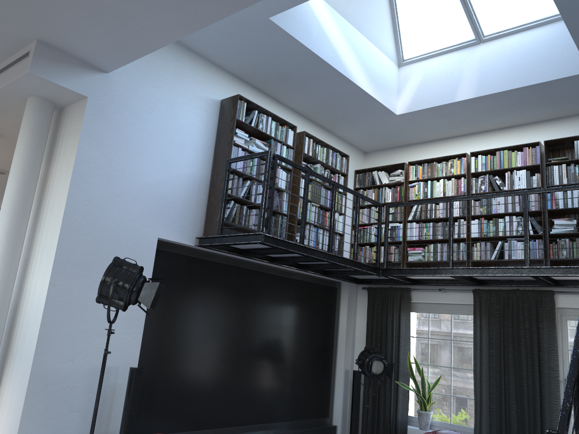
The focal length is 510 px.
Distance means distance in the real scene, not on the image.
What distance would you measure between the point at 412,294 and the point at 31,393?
4.84 metres

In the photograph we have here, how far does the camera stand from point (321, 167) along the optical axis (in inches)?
266

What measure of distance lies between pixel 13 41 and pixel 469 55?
497 cm

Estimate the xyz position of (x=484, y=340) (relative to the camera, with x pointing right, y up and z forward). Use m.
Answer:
(2.36, -1.49, 6.27)

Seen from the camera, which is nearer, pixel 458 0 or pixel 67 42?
pixel 67 42

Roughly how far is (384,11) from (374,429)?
17.8 feet

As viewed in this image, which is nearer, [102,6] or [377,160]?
[102,6]

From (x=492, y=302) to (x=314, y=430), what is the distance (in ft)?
9.15

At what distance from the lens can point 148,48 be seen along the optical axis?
423cm

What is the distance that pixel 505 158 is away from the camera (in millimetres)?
6431

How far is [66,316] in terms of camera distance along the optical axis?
4.31 m

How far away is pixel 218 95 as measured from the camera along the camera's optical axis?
19.1ft

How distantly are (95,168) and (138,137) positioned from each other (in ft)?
1.88

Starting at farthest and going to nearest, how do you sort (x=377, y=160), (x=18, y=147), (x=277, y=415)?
1. (x=377, y=160)
2. (x=277, y=415)
3. (x=18, y=147)

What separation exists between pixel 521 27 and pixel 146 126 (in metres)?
4.35

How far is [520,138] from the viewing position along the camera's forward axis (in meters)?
6.63

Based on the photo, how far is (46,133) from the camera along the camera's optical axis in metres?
4.70

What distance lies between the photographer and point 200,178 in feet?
18.1

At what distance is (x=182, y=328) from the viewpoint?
17.5 feet

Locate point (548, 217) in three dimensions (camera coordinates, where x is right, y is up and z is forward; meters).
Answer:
(3.02, 0.00, 5.98)

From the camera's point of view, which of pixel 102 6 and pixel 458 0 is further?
pixel 458 0

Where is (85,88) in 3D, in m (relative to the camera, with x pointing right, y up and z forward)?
(-1.84, 1.16, 4.56)

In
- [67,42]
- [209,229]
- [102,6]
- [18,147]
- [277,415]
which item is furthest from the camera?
[277,415]
